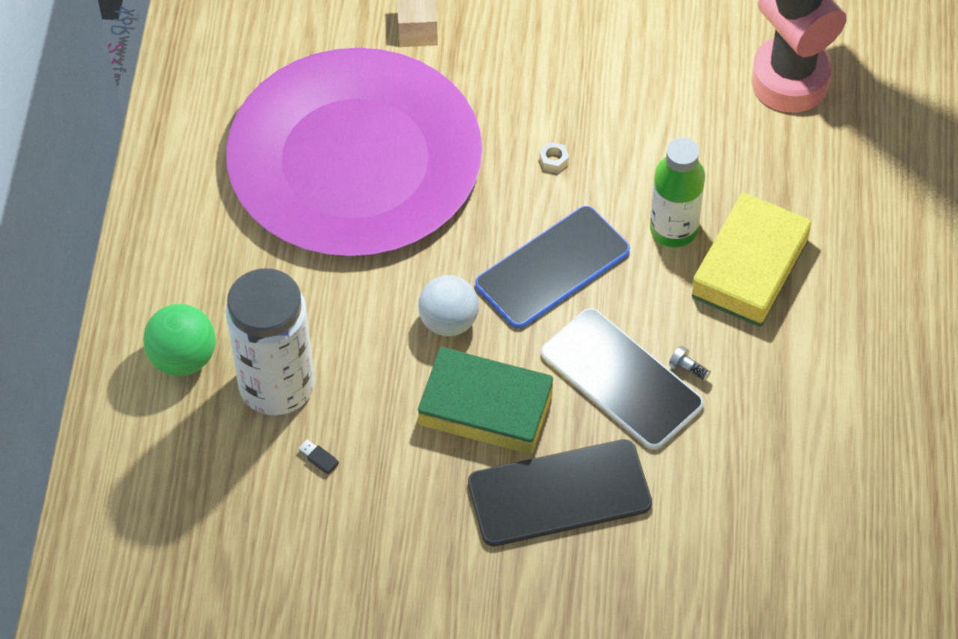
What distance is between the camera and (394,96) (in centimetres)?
238.9

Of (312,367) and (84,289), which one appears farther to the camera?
(84,289)

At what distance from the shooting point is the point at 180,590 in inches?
83.15

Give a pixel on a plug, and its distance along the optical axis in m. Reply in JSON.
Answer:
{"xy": [319, 457], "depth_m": 2.173}

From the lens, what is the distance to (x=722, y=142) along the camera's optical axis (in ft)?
7.764

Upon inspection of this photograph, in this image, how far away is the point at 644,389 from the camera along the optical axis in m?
2.209

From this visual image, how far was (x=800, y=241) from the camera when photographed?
2.264 meters

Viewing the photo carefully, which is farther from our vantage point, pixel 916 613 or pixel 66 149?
pixel 66 149

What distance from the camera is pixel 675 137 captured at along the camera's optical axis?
93.31 inches

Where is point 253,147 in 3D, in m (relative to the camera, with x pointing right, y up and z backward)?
(-0.221, 0.169, -2.350)

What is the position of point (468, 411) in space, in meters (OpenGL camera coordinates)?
(-0.010, -0.083, -2.174)

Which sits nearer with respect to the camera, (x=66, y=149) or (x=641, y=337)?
(x=641, y=337)

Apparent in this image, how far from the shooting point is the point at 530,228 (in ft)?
7.590

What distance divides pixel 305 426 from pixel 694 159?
433 mm

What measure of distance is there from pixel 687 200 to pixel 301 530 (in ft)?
1.552

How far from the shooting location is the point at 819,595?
2.107 m

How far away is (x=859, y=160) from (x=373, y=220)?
0.482 m

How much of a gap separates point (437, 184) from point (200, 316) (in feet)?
0.930

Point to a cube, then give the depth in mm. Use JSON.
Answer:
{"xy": [418, 23], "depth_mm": 2400}
